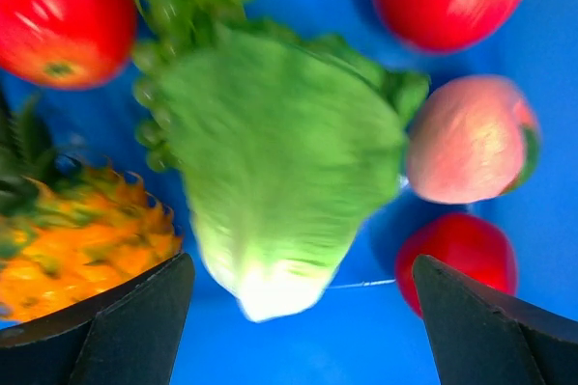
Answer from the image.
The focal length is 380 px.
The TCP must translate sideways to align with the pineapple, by 11.0 centimetres to the left.
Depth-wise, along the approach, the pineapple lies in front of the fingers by 3.1 centimetres.
